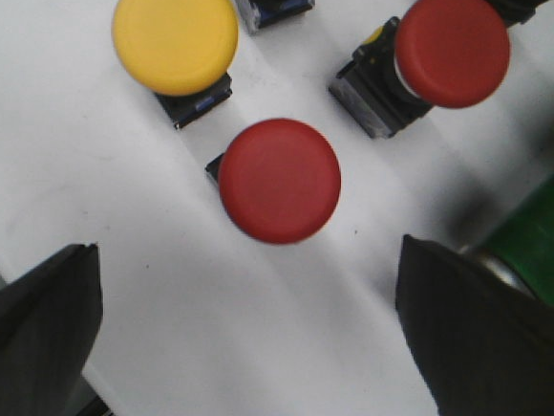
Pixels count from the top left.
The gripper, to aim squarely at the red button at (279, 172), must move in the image up.
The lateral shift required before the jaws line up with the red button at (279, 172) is 1.0 centimetres right.
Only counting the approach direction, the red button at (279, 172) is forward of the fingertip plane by 3.7 centimetres.
